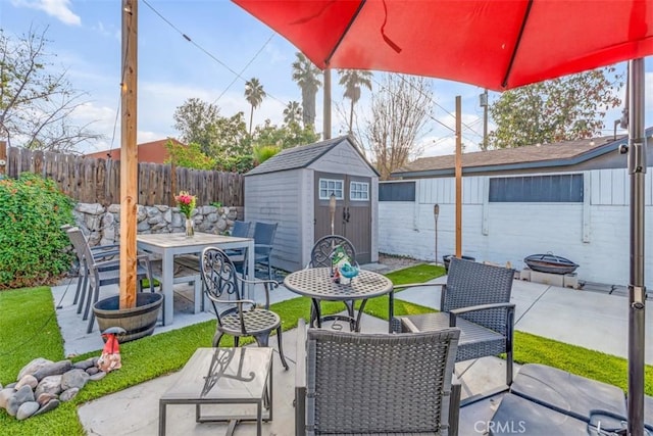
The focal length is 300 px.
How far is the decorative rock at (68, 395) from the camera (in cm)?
213.9
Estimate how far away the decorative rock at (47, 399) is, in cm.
205.3
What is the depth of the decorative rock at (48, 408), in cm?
201.5
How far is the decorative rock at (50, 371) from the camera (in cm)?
233.0
